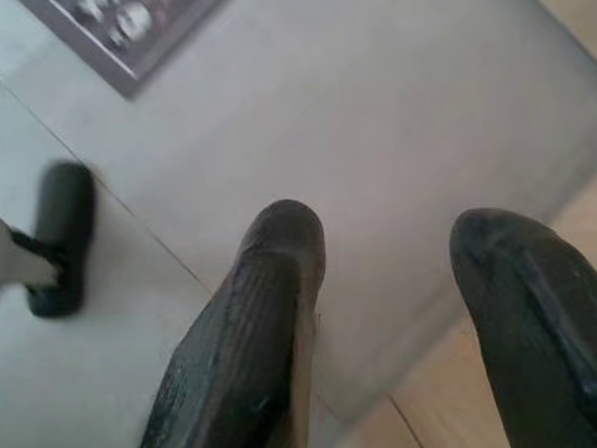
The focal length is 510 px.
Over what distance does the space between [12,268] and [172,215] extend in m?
0.195

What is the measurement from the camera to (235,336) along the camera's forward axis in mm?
59

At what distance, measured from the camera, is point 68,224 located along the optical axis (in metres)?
0.584

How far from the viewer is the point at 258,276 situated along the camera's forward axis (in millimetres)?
68

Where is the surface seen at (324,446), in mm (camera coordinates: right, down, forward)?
(32, 270, 629)

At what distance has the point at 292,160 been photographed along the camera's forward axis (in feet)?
2.052

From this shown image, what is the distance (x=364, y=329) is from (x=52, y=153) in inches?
17.12

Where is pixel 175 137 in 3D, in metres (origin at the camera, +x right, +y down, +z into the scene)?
(-0.149, -0.106, 0.622)

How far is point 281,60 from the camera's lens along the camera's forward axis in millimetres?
619

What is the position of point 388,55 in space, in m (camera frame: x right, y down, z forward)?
(0.112, -0.210, 0.623)

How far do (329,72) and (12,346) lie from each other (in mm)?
493

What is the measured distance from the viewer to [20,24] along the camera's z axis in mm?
608

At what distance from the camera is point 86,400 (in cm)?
61.8

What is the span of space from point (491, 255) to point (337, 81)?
571 millimetres

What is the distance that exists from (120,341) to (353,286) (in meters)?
0.286

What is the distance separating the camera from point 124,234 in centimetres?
62.3

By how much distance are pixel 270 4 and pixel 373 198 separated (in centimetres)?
26.8

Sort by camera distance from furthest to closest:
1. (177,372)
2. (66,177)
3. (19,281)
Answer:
(66,177) → (19,281) → (177,372)

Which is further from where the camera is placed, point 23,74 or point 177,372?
point 23,74

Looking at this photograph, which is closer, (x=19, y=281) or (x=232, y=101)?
(x=19, y=281)

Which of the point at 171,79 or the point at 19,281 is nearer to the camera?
the point at 19,281

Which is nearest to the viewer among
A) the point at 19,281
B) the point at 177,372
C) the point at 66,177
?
the point at 177,372

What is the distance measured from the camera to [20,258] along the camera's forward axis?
47.9cm
